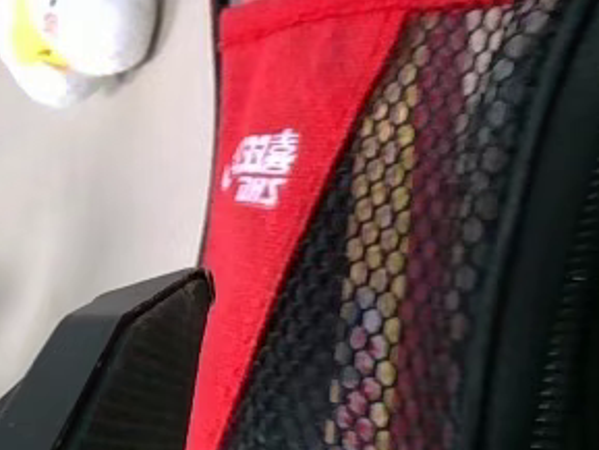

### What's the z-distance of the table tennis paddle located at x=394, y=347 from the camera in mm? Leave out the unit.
120

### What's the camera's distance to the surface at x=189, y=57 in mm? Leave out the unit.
278

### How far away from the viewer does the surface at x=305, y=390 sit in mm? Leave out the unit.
140

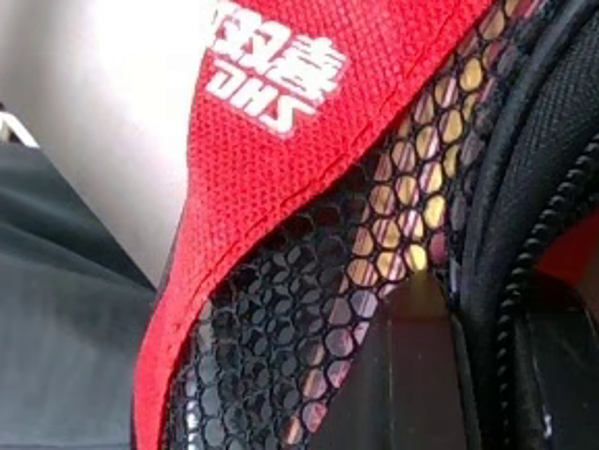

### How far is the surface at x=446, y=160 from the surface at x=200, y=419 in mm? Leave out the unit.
60

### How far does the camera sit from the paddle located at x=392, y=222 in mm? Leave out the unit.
102

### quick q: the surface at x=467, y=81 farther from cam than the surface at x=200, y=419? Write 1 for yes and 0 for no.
0

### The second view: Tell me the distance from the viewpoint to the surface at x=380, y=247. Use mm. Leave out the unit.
103

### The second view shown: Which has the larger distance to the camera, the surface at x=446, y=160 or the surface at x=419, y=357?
surface at x=446, y=160

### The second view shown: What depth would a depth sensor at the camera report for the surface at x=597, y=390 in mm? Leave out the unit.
68

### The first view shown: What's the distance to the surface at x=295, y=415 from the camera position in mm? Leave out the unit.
141

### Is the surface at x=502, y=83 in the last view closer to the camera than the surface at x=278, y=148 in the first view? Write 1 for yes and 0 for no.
1

